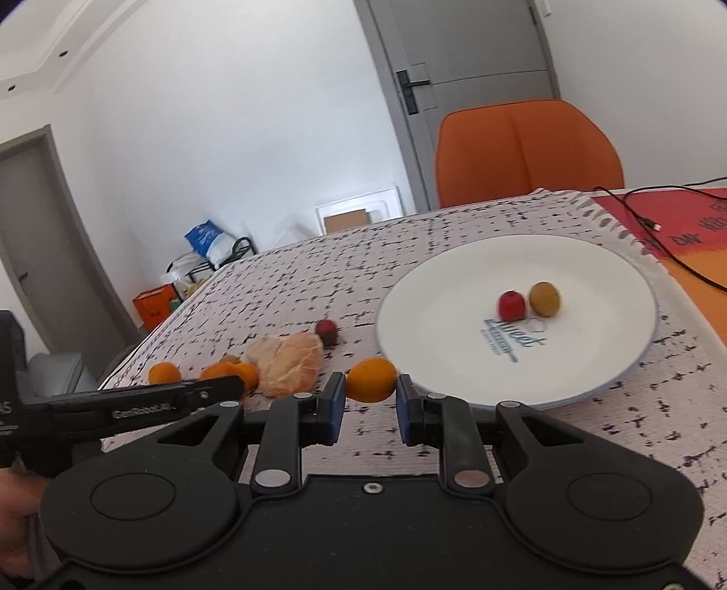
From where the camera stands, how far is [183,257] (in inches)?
77.99

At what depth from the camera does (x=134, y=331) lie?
230.1 cm

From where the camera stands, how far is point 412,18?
121.0cm

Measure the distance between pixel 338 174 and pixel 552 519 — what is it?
1.824 meters

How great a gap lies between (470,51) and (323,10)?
0.766 m

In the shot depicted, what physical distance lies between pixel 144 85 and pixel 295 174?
1.272 metres

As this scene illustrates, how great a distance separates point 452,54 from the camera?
1.288m

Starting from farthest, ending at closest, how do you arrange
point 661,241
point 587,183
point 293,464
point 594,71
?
point 594,71
point 587,183
point 661,241
point 293,464

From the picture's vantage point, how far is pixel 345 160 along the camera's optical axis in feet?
5.463

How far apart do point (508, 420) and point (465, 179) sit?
70.4 centimetres

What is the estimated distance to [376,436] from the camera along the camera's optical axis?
20.3cm

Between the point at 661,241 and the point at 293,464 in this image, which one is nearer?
the point at 293,464

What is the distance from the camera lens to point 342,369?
0.271 m

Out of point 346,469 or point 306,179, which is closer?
point 346,469

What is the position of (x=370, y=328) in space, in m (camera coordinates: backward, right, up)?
(-0.310, -0.003, -0.026)

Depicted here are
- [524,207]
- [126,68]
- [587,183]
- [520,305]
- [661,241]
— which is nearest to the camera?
[520,305]

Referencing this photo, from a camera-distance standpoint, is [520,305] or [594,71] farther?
[594,71]

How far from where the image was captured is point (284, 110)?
1.552m

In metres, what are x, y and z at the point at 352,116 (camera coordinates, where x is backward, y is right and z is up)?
(-1.537, -0.105, 0.924)

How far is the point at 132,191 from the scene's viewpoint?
1.864 metres

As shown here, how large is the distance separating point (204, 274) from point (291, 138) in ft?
3.387

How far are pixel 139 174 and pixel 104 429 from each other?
2401 millimetres

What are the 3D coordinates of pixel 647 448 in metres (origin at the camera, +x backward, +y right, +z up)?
(-0.127, 0.150, -0.081)
